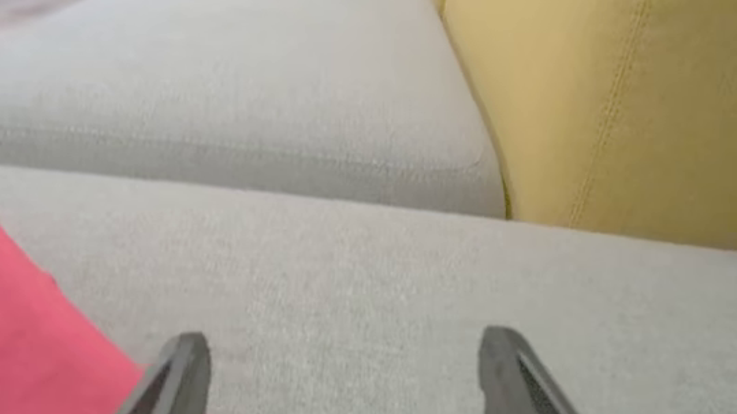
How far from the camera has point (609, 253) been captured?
0.386 m

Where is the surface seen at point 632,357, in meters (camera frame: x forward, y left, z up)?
(0.285, -0.112, -0.064)

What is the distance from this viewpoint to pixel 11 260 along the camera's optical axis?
18.6 centimetres

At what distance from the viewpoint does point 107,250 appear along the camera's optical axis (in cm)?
30.9

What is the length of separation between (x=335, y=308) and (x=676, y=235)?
1.174 feet

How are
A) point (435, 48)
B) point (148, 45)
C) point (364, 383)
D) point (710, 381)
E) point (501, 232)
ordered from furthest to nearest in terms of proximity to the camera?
point (435, 48) > point (148, 45) > point (501, 232) > point (710, 381) > point (364, 383)

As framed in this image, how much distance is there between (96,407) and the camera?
16.3cm

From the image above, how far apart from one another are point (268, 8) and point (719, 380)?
2.569ft

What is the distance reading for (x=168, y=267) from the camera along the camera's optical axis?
30.0cm

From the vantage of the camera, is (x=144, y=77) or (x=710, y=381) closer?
(x=710, y=381)

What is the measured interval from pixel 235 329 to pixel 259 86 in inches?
16.59

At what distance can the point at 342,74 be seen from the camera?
705 millimetres

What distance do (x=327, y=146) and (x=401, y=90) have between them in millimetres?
153

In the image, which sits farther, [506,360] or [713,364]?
[713,364]

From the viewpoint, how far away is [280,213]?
38.0cm

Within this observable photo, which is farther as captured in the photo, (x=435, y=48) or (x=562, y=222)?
(x=435, y=48)

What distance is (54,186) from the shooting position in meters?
0.380

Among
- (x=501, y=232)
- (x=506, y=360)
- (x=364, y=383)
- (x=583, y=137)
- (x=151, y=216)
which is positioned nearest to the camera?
(x=506, y=360)

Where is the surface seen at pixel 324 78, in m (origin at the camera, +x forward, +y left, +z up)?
(0.686, 0.044, 0.125)

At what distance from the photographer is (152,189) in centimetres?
39.2

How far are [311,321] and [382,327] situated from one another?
30mm

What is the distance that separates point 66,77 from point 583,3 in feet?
1.478

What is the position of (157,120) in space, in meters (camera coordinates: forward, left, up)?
(0.589, 0.182, 0.074)
